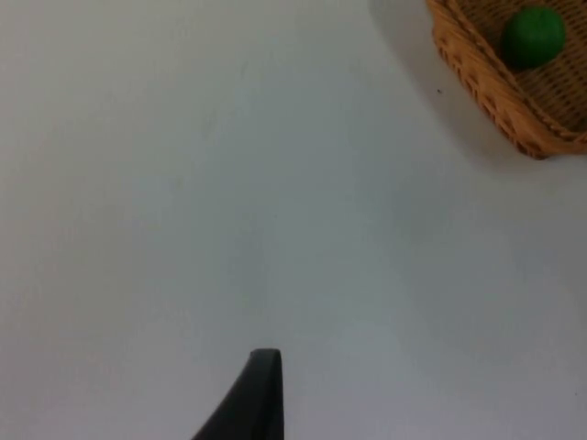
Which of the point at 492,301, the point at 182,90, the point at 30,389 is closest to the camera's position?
the point at 30,389

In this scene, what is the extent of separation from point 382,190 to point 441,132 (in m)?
0.068

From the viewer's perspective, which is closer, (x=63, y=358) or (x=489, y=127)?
(x=63, y=358)

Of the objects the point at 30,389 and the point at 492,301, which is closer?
the point at 30,389

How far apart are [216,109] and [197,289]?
0.459ft

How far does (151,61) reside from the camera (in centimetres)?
43.6

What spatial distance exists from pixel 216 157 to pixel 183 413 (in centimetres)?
17.8

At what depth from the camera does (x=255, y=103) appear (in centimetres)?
42.8

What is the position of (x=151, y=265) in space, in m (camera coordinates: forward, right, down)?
(0.378, -0.097, 0.024)

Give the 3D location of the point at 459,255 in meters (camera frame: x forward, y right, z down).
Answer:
(0.392, 0.113, 0.017)

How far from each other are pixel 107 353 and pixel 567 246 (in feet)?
1.044

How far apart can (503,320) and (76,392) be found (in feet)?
0.905

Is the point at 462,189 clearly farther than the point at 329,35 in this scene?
No

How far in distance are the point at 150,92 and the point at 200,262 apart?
0.465 feet

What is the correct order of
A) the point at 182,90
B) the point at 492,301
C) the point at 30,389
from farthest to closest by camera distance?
the point at 182,90, the point at 492,301, the point at 30,389

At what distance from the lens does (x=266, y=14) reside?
45.8 centimetres

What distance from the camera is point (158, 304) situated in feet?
1.209

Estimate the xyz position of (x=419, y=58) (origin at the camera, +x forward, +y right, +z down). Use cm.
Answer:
(45.0, 9.7, -13.7)

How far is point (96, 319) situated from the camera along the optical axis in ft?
1.191

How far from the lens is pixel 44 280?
37.0 cm

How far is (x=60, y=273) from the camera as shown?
0.372 m

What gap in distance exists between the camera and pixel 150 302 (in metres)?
0.369

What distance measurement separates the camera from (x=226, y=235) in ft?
1.274
